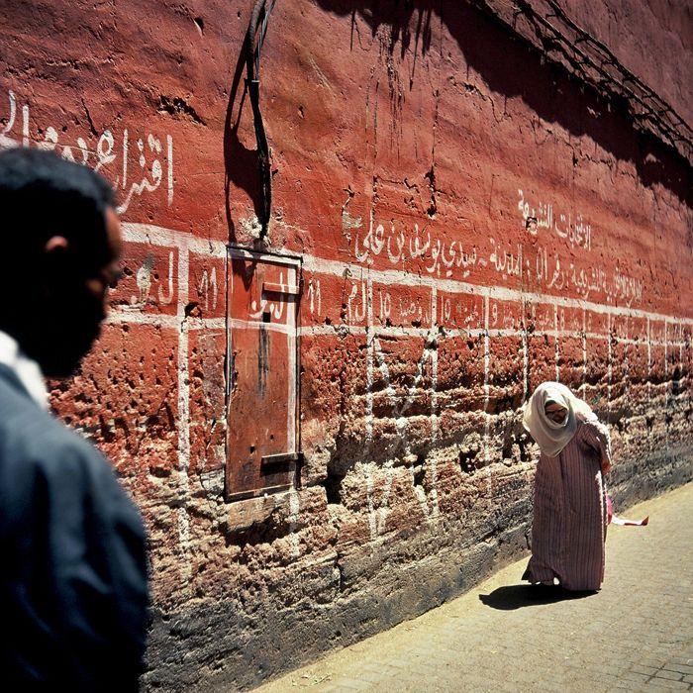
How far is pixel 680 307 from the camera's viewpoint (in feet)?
33.2

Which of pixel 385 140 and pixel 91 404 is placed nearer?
pixel 91 404

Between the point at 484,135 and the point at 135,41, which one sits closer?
the point at 135,41

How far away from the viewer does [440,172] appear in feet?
17.3

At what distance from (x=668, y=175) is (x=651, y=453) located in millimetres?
3575

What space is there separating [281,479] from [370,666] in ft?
3.70

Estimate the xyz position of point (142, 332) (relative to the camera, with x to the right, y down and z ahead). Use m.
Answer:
(-0.86, -0.06, 3.23)

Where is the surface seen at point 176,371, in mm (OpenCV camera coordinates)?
(-749, 111, 3383)

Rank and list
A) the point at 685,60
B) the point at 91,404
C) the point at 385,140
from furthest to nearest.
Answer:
the point at 685,60
the point at 385,140
the point at 91,404

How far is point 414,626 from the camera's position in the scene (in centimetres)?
477

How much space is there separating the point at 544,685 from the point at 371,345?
2.03 meters

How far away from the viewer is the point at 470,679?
12.6ft

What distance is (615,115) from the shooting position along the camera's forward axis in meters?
8.27

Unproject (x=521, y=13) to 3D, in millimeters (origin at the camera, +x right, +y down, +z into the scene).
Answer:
(1444, -2754, 6336)

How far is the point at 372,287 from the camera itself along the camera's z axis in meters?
4.62

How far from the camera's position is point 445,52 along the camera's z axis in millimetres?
5379

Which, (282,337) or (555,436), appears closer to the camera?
(282,337)

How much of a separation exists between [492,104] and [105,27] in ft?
11.7

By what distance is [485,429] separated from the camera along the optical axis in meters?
5.76

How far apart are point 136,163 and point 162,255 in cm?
40

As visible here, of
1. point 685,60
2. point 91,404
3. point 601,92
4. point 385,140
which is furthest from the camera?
point 685,60

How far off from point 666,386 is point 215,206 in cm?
768

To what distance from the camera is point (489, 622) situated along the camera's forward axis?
188 inches
